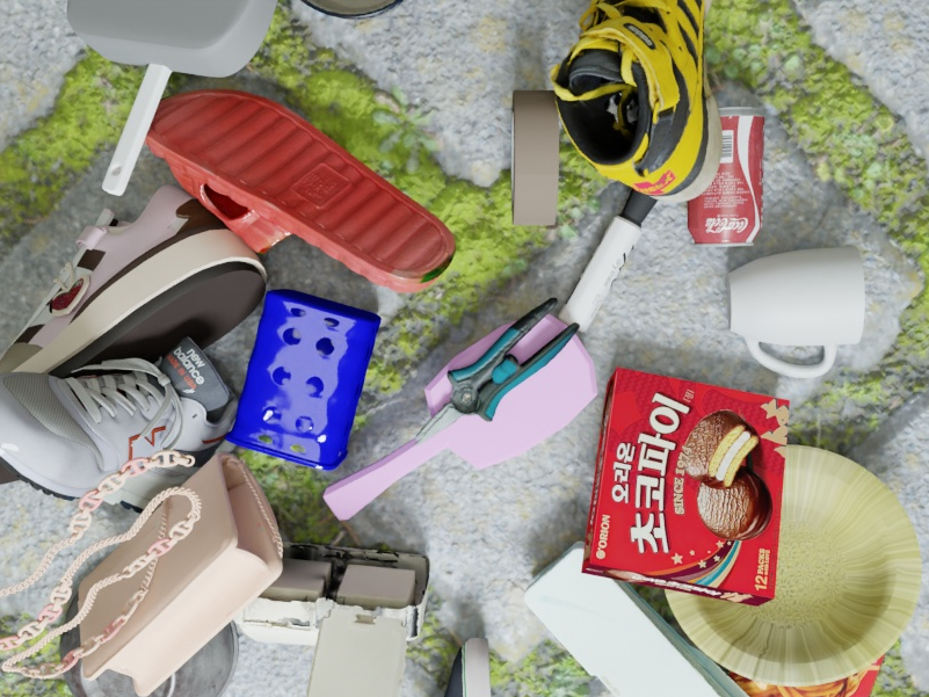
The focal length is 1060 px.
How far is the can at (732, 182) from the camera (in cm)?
77.7
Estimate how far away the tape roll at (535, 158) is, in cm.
75.8
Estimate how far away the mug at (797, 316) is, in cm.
79.4
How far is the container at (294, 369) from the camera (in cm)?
79.5
